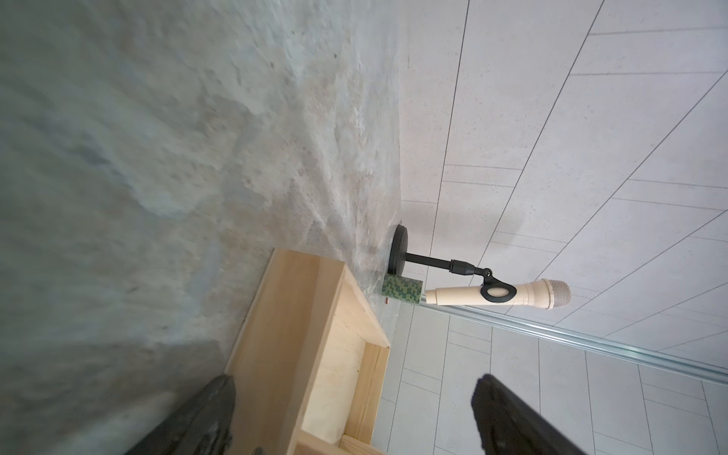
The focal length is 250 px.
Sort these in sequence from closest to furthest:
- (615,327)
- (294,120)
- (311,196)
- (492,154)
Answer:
(294,120)
(311,196)
(492,154)
(615,327)

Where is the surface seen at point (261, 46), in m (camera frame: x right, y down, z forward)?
(-0.035, -0.069, 0.097)

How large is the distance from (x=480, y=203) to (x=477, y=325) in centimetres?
50.0

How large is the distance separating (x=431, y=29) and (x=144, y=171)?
373 mm

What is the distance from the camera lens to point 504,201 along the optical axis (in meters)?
0.475

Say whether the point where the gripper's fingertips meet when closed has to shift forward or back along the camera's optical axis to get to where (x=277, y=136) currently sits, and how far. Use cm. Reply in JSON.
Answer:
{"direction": "forward", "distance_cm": 1.8}

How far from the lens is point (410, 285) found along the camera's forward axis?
426mm

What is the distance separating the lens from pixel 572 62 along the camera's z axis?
0.984 feet

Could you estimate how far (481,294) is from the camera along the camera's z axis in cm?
45.3

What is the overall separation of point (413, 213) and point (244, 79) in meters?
0.512

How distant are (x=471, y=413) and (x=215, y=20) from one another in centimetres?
91.6

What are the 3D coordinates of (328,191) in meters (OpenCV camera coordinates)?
(-0.017, -0.030, 0.172)

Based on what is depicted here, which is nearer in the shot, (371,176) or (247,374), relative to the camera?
(247,374)

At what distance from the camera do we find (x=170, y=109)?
0.070m

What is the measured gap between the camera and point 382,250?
37.5 centimetres

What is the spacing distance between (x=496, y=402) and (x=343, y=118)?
16.6cm

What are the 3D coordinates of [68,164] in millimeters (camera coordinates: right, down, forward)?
(-59, -15, 53)

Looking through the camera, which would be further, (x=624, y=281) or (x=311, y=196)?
(x=624, y=281)

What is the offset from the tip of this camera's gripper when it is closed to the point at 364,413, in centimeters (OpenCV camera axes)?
(1.5, 16.6, 24.3)

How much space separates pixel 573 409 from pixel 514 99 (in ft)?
2.677

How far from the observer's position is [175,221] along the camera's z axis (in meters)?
0.077

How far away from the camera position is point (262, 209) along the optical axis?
113 mm

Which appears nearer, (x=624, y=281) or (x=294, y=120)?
(x=294, y=120)

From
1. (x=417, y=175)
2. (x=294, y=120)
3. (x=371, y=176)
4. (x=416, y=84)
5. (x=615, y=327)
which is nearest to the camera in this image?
(x=294, y=120)

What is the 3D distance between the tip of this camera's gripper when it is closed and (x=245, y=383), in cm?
4.1

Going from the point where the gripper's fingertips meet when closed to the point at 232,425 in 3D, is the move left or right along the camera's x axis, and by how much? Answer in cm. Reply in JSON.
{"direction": "left", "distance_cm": 4.4}

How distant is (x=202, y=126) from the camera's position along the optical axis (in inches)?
3.15
